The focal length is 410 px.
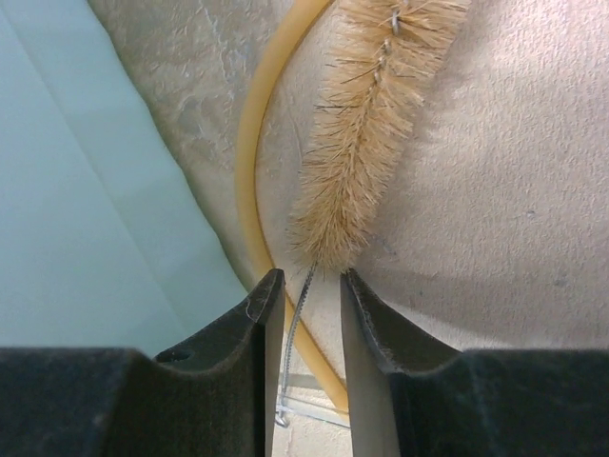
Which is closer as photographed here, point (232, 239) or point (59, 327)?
point (59, 327)

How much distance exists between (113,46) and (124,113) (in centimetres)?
3.5

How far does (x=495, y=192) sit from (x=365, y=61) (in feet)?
0.169

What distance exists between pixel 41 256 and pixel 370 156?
0.094 metres

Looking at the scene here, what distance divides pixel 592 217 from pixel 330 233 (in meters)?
0.077

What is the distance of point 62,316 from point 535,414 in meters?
0.110

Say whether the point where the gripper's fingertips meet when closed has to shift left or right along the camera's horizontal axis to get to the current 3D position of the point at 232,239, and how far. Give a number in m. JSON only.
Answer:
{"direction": "left", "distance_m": 0.033}

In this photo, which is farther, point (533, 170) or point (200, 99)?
point (200, 99)

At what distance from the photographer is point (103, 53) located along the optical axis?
15.6 centimetres

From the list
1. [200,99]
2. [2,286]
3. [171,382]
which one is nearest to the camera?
[171,382]

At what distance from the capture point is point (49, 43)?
133 mm

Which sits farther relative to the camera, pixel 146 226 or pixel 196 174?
pixel 196 174

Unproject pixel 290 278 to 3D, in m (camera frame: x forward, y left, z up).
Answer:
(0.166, 0.005, -0.020)

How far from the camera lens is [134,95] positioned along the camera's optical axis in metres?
0.162

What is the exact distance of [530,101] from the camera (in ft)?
0.336

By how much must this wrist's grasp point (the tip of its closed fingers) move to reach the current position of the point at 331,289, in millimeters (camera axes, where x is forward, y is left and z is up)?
(9, -8, -6)

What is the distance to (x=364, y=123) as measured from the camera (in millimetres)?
121

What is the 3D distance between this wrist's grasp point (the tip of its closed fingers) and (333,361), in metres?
0.045

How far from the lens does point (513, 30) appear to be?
0.325 ft

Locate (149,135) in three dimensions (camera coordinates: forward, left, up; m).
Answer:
(0.160, 0.059, 0.036)

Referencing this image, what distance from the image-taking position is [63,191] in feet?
0.385

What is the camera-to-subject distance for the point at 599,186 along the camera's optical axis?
0.101 m

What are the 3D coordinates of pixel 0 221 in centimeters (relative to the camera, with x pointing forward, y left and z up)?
(10.2, 7.4, 0.2)

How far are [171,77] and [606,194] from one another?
0.148 metres

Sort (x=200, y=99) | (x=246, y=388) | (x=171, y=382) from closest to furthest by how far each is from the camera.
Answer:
1. (x=171, y=382)
2. (x=246, y=388)
3. (x=200, y=99)

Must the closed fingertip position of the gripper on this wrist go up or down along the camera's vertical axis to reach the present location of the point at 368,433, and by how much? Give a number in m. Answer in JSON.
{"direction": "down", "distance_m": 0.019}

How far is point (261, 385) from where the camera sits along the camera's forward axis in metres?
0.085
